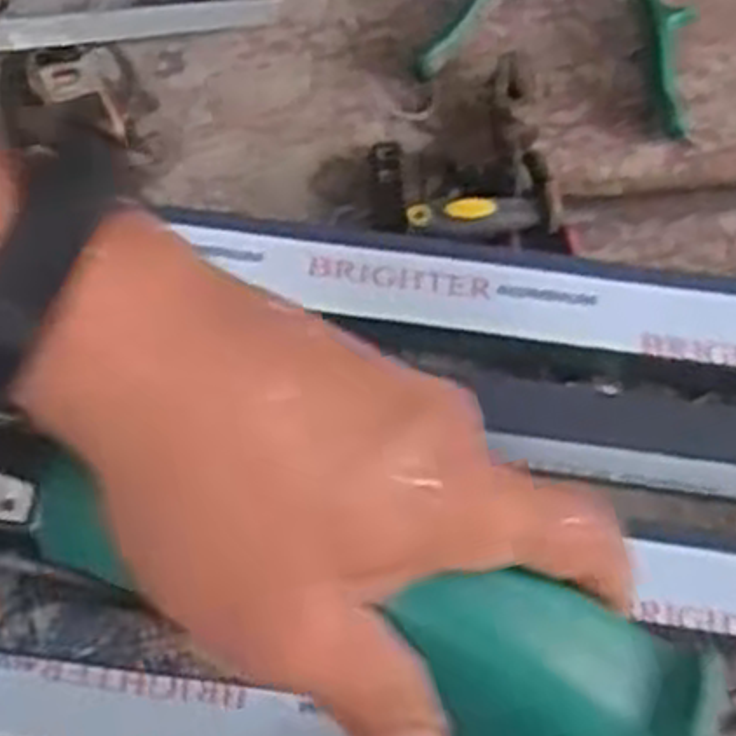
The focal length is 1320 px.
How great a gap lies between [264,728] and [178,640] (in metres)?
0.063

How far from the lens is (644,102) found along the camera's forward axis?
29.67 inches

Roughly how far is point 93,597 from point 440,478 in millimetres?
350

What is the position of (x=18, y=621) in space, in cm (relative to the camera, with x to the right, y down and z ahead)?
(-16.2, 11.8, 60.1)

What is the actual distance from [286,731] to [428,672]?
25.6 cm

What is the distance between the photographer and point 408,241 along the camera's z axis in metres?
0.656

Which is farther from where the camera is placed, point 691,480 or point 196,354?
point 691,480

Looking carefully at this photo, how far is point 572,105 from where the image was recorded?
29.55 inches

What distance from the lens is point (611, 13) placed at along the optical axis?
78.0cm

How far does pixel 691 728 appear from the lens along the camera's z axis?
0.335 m

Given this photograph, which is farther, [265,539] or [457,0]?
[457,0]

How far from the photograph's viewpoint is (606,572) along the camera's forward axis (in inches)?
13.22

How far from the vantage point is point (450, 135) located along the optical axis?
2.420 ft

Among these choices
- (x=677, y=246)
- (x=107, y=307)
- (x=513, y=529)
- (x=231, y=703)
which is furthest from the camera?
(x=677, y=246)

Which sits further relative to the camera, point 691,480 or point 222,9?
point 222,9

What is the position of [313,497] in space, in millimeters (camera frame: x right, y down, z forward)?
(-12, 28, 281)

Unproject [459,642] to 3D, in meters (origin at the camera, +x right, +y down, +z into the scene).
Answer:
(0.022, 0.066, 0.317)

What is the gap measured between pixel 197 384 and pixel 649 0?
1.862 feet

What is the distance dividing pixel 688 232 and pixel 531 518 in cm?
43.1

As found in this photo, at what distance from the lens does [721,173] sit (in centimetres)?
73.2

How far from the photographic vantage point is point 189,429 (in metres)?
0.269

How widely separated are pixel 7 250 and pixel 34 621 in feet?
1.248

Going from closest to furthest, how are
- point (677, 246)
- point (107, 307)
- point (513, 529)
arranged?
point (107, 307) → point (513, 529) → point (677, 246)
